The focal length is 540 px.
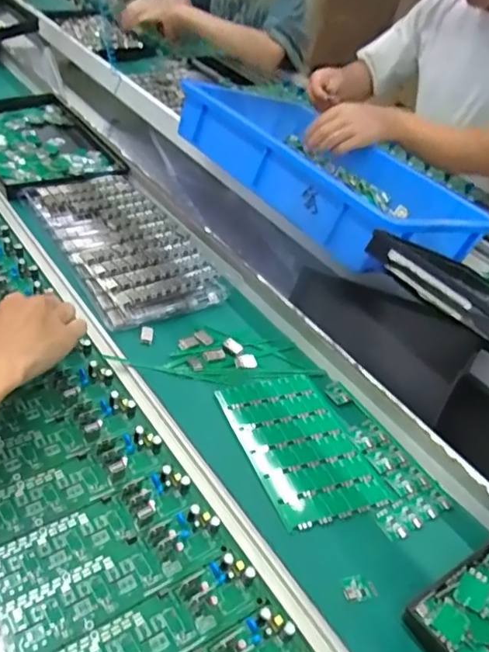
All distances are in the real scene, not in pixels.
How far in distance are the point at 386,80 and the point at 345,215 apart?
792 millimetres

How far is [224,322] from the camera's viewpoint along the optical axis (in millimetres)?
667

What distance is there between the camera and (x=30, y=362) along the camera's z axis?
0.44 metres

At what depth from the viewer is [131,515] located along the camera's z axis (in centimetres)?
45.0

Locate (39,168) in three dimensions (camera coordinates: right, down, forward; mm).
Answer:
(-332, -252, 863)

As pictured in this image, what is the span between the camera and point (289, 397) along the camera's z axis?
23.12 inches

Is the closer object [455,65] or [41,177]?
[41,177]

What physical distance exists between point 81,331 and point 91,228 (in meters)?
0.26

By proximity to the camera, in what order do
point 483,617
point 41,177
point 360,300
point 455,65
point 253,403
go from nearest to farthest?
point 483,617, point 253,403, point 360,300, point 41,177, point 455,65

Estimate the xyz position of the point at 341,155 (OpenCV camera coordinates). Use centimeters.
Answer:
(15.6, -28.2, 97.1)

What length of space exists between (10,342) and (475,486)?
427 millimetres

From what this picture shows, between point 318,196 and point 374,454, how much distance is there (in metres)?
0.34

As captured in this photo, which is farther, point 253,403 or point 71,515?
point 253,403

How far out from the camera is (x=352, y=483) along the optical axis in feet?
1.70

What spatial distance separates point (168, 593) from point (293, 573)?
0.10 m

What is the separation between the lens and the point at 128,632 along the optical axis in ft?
1.24

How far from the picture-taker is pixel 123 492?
18.08 inches

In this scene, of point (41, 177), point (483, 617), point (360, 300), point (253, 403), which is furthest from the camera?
point (41, 177)

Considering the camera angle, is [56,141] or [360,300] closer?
[360,300]

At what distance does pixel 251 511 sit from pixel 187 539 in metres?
0.06

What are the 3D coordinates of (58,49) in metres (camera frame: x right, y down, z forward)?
(-0.467, -0.686, 1.362)

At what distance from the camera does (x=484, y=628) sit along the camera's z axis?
41.7 centimetres

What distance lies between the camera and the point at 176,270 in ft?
2.24
